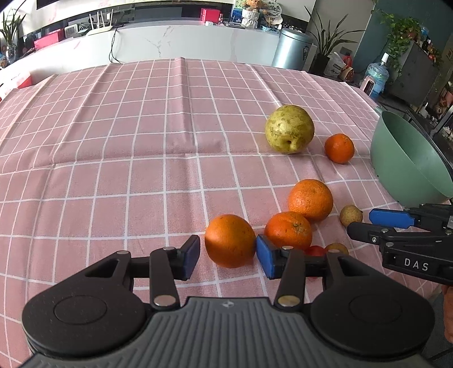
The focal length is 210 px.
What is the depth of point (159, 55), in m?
1.30
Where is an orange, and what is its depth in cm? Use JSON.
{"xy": [230, 241], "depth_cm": 14.0}
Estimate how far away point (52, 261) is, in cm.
14.2
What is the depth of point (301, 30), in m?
1.50
